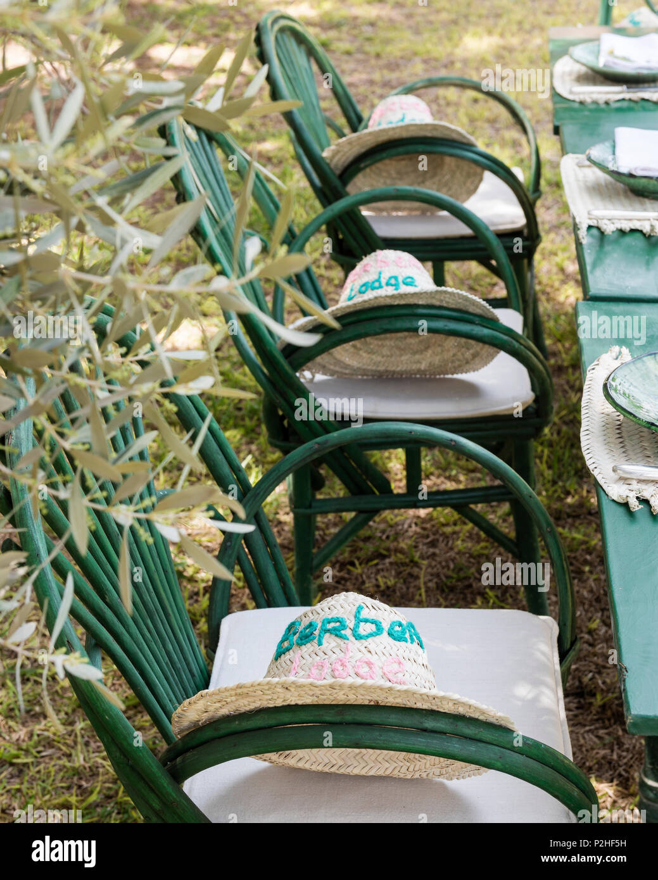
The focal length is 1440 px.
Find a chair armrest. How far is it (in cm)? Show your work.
Pixel: (382, 735)
Endpoints: (175, 742), (587, 778)
Span in pixels = √((587 - 175)² + (778 - 742)²) = 414 px
Physical span ≈ 41.7 cm
Distance from the camera = focal length · physical span / span in pixels = 1440 · 41.7 / 414 = 145.0 cm
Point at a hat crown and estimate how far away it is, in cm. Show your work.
Pixel: (353, 646)
Endpoints: (280, 639), (425, 651)
Span in pixels = √((425 - 280)² + (651 - 639)²) = 145 px
Physical span ≈ 15.9 cm
Distance from the camera = focal length · physical span / span in pixels = 1440 · 15.9 / 145 = 157.9 cm
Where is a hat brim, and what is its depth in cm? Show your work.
Pixel: (338, 694)
Endpoints: (182, 705), (513, 729)
Span in pixels = √((513 - 182)² + (729 - 705)²) = 332 px
Physical span ≈ 33.8 cm
Distance from the camera = focal length · physical span / span in pixels = 1440 · 33.8 / 332 = 146.6 cm
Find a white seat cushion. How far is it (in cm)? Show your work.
Pixel: (461, 669)
Endpoints: (186, 782), (561, 692)
Span in pixels = √((561 - 186)² + (782 - 692)²) = 386 px
Physical span ≈ 46.2 cm
Distance from the camera = focal length · physical span / span in pixels = 1440 · 46.2 / 386 = 172.4 cm
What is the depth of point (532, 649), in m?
1.85
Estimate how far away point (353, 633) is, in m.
1.57
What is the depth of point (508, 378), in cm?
238.7
